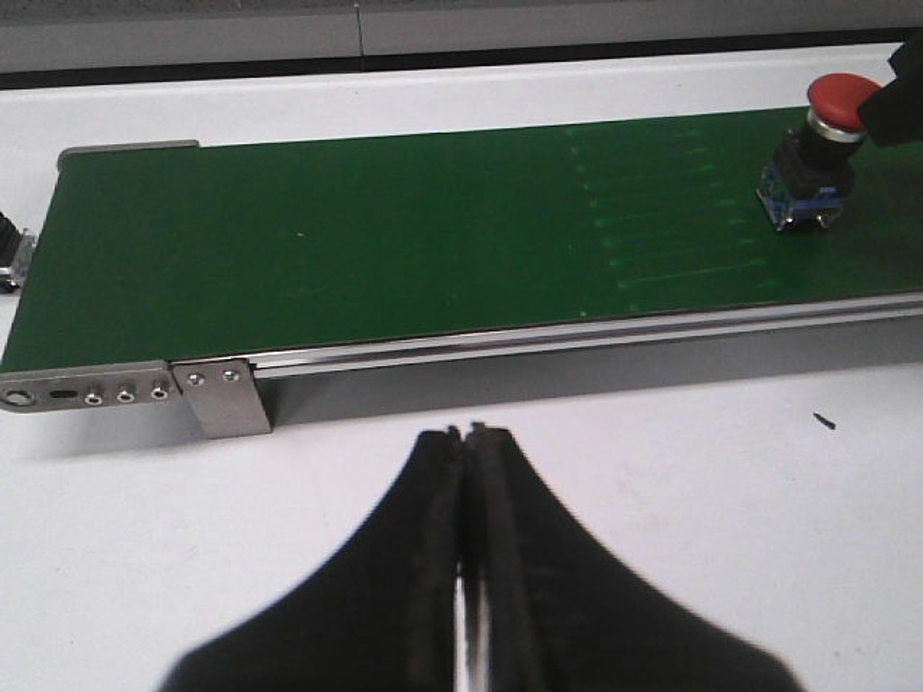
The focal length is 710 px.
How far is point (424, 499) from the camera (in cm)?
9.3
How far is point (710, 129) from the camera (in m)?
0.43
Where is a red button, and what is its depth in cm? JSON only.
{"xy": [834, 94], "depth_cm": 32.5}
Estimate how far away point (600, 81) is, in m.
0.58
